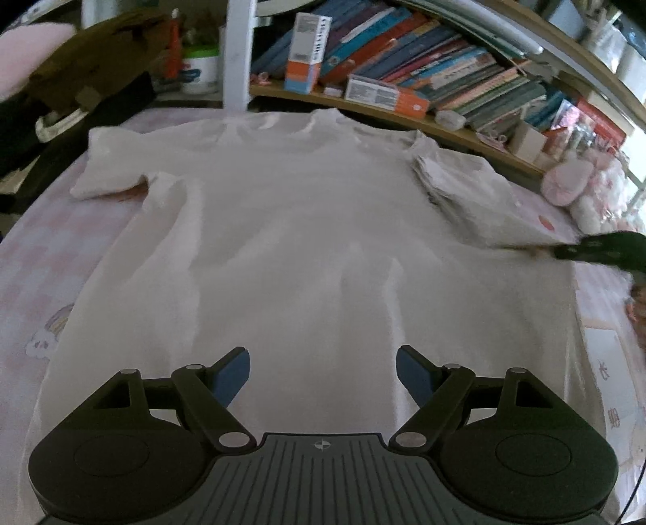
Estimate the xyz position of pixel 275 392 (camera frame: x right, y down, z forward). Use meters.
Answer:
(-0.031, 0.073, 0.181)

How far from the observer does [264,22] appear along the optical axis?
39.0 centimetres

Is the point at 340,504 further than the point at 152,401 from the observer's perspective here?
No

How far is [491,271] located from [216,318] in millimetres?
275

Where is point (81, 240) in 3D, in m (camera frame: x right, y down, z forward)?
(-0.242, -0.038, 0.229)

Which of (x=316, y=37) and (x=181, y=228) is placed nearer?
(x=181, y=228)

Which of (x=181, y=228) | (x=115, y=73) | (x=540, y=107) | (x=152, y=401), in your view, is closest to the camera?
(x=152, y=401)

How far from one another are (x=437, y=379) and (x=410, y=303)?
151 mm

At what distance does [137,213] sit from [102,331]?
13.7 centimetres

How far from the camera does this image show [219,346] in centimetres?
19.3

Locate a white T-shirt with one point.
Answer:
(307,242)

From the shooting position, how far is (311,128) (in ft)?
1.374

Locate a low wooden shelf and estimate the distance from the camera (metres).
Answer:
[404,117], 0.461 metres

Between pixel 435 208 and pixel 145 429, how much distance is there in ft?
1.184

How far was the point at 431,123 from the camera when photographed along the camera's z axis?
1.541 feet

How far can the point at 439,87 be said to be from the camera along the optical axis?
1.527 ft

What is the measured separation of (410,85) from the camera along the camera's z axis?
0.466m

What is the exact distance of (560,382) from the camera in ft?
0.699

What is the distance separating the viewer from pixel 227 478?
0.153 ft
